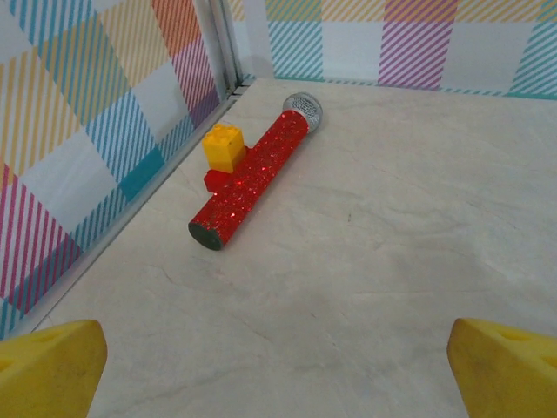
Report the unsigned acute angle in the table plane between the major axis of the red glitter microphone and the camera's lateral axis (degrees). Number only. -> 60
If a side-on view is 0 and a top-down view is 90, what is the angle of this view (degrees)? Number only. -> 46
